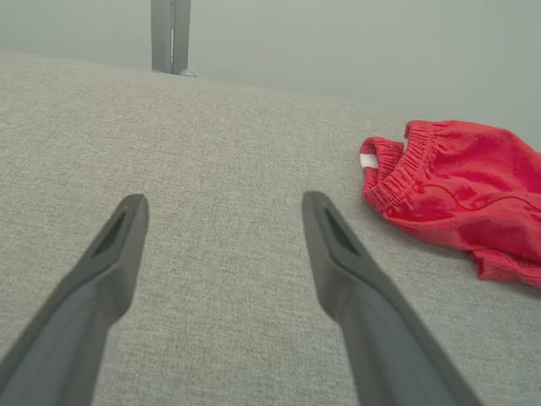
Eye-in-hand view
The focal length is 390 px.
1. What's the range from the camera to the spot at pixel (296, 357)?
Around 20.6 cm
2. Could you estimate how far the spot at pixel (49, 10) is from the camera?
Around 61.2 cm
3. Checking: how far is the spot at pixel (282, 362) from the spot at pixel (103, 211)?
Around 14.0 cm
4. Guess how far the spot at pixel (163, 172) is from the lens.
Around 27.9 cm
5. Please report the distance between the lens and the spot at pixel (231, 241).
Around 24.7 cm
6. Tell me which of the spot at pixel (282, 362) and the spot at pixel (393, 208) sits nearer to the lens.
The spot at pixel (282, 362)
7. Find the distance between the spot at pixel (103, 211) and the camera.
Around 23.9 cm
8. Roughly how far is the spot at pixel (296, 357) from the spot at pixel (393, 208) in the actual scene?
Around 12.2 cm
